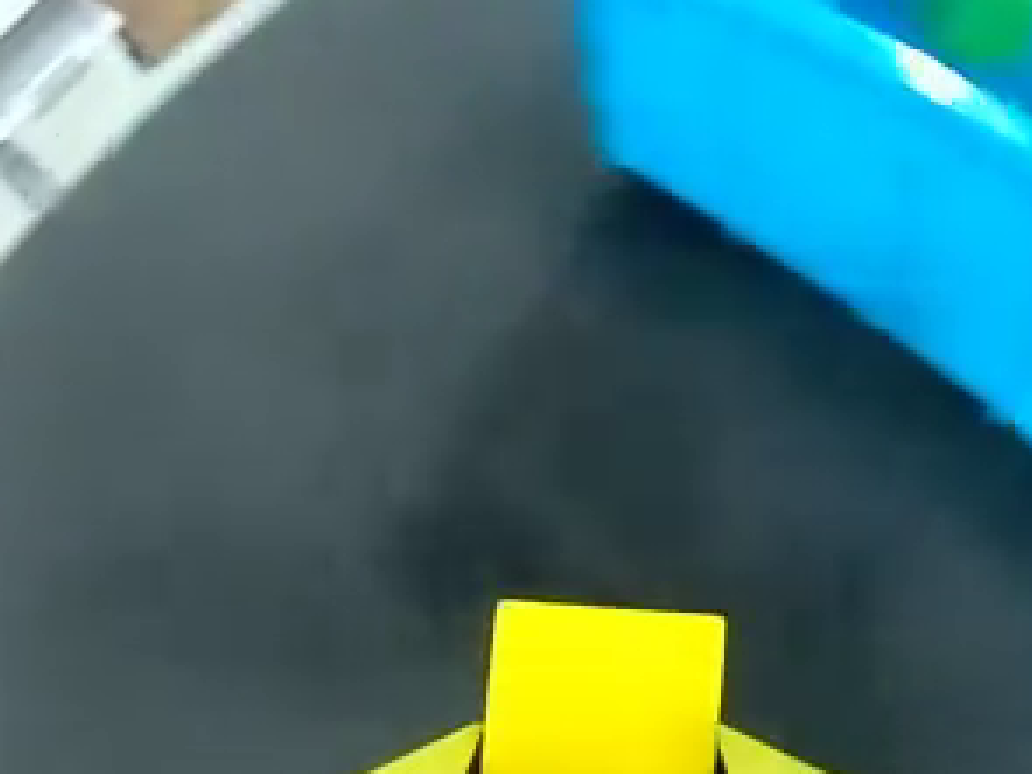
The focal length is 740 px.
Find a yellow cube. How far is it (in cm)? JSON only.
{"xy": [603, 695], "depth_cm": 10.6}
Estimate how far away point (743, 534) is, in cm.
14.4
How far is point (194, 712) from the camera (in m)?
0.143
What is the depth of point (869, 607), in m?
0.136
